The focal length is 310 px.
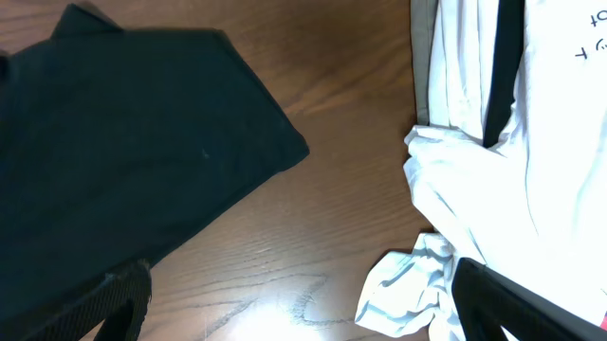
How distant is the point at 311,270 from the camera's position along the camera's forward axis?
13.25 inches

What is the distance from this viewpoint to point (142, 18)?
14.20 inches

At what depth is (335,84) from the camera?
0.348 metres

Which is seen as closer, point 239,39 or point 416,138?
point 416,138

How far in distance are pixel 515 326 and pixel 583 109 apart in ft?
1.077

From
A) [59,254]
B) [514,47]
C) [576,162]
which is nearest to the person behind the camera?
[576,162]

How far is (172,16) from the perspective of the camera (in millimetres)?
360

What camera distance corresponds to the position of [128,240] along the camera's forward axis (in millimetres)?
344

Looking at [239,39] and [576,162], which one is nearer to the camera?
[576,162]

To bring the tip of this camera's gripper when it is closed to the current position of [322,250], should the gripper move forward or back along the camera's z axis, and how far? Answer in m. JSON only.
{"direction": "forward", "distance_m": 0.243}

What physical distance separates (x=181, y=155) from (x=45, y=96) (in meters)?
0.179

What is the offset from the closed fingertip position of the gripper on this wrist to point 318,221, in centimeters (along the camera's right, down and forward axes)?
(2.0, 2.3, 24.5)

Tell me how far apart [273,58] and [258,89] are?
0.040 metres

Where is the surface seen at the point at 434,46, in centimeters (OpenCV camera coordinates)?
(14.3, -13.0, 32.6)

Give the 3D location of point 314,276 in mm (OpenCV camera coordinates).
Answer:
(15, 117, 336)

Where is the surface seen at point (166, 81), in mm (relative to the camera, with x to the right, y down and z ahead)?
(-155, -101, 354)

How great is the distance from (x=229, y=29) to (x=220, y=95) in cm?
7.8

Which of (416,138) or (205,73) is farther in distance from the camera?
(205,73)

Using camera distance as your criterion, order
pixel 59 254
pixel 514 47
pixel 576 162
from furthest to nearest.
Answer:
pixel 59 254 → pixel 514 47 → pixel 576 162

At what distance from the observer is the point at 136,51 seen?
35.8cm

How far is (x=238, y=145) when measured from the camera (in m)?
0.347

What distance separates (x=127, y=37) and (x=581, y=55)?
0.487 m

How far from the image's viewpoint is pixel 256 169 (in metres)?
0.345

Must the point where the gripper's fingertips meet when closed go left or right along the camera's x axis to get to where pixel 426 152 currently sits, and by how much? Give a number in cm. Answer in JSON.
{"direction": "right", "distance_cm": 12.6}

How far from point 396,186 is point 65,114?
1.277 feet

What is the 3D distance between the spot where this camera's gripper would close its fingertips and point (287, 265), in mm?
254

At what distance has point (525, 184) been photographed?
285mm
